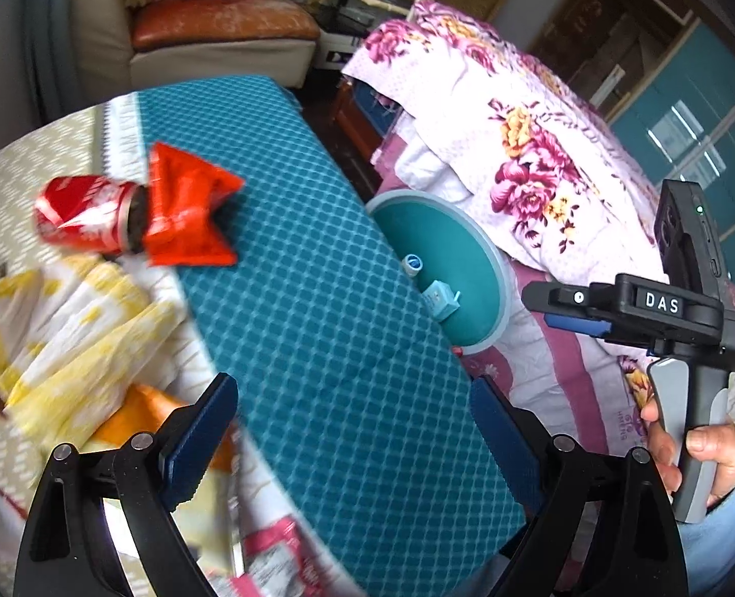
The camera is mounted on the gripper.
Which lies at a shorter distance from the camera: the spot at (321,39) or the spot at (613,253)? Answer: The spot at (613,253)
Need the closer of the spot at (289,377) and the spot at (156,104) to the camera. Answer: The spot at (289,377)
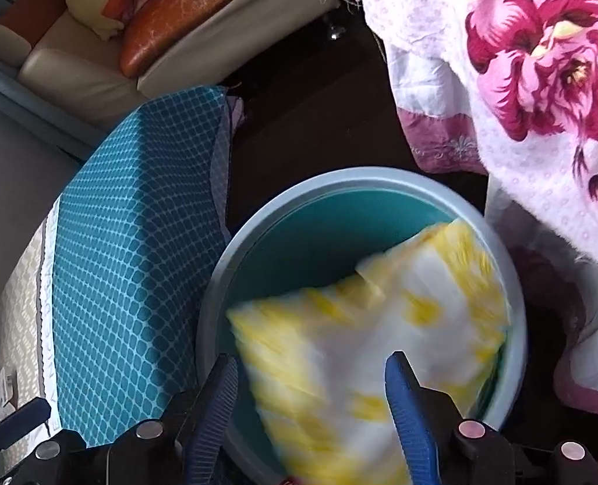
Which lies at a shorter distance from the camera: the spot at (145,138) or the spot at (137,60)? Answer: The spot at (145,138)
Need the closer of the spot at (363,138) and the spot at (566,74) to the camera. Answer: The spot at (566,74)
